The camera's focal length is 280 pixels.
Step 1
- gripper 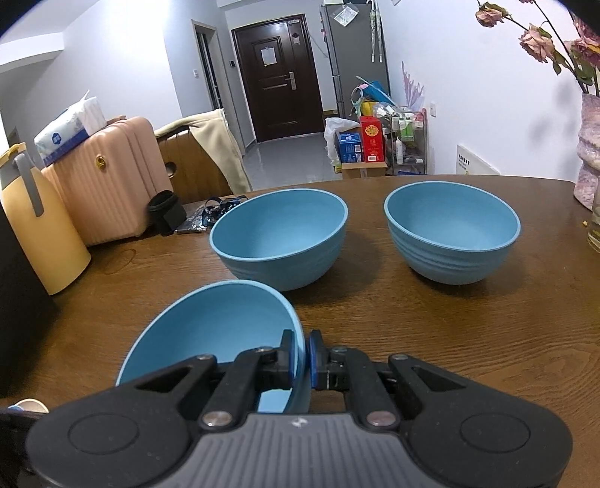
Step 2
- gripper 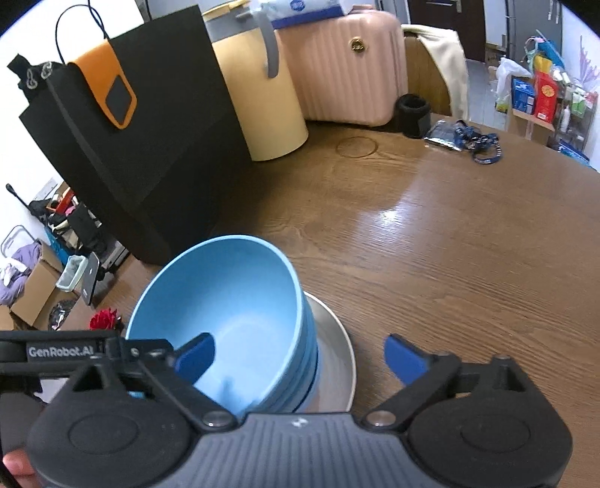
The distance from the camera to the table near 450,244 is 30.7 centimeters.
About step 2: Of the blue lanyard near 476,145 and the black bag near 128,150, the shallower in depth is the black bag.
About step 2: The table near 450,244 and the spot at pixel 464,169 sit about 16.7 centimeters from each other.
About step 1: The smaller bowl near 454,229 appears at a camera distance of 30.5 centimeters.
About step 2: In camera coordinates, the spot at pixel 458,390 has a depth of 7.7 centimeters.
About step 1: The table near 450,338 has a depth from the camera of 21.9 centimeters.
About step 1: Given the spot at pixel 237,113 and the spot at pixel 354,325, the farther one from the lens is the spot at pixel 237,113.
